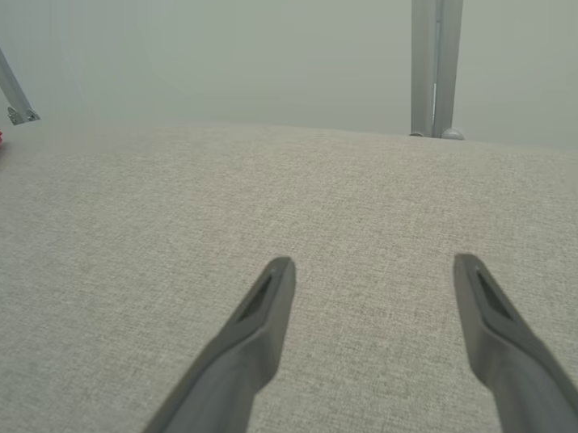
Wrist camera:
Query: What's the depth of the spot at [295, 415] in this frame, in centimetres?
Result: 16.5 centimetres
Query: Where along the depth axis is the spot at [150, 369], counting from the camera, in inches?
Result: 7.8 inches
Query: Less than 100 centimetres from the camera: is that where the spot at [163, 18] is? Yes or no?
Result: yes
